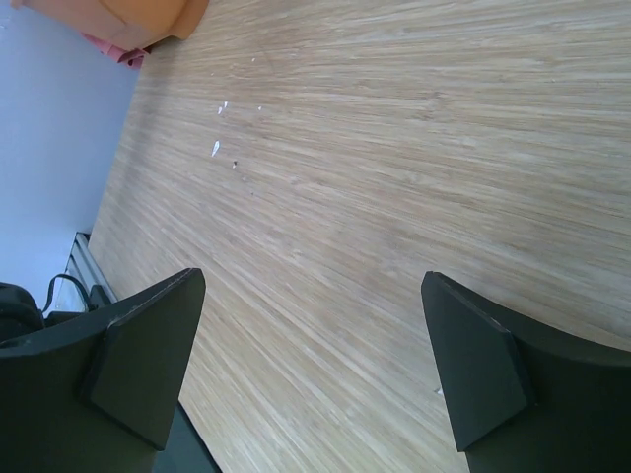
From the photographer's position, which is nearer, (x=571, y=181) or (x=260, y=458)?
(x=571, y=181)

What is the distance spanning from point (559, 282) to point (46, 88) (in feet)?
2.453

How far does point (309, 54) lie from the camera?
11.64 inches

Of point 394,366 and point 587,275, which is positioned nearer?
point 587,275

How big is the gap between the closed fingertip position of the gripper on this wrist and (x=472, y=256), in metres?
0.079

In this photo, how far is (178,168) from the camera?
43.4 centimetres

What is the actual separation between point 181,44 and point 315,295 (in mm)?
429

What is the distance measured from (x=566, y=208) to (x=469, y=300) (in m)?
0.074

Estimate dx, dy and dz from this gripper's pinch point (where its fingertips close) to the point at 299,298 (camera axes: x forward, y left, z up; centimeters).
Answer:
(10.3, 0.9, -2.3)

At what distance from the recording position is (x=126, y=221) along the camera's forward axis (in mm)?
531

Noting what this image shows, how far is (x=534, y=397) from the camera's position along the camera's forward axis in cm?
7.4

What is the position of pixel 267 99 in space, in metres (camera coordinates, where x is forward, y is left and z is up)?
(0.327, 0.042, 0.116)

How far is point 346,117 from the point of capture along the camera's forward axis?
25.3 cm

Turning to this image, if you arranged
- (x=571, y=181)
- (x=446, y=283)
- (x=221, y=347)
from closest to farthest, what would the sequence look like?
(x=446, y=283), (x=571, y=181), (x=221, y=347)

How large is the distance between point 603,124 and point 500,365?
11.7 cm

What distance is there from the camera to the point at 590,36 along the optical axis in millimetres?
157

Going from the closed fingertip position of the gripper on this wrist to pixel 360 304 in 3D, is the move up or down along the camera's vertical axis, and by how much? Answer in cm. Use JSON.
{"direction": "down", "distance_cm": 2.0}

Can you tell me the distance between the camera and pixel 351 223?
23.2cm

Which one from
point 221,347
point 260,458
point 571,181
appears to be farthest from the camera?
point 221,347

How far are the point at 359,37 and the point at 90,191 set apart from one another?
624mm

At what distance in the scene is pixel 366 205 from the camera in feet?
0.742

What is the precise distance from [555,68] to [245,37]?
0.302 m

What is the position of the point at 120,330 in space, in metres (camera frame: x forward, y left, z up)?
(0.090, 0.046, -0.022)

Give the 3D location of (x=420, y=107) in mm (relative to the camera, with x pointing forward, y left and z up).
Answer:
(212, -57, 71)

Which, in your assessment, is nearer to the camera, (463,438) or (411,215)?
(463,438)

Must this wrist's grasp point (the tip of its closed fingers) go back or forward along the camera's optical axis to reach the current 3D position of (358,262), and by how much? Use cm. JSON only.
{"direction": "forward", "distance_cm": 7.3}

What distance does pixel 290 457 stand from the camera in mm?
232
